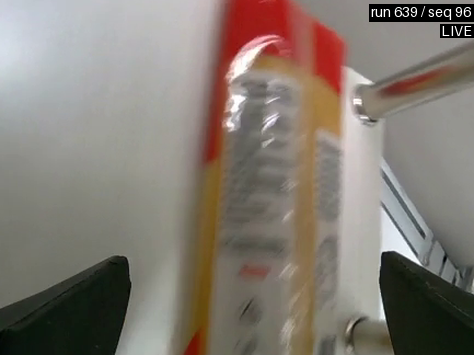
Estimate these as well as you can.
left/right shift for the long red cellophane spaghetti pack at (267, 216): 0.005 metres right
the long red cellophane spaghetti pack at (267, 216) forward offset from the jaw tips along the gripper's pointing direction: 0.044 metres
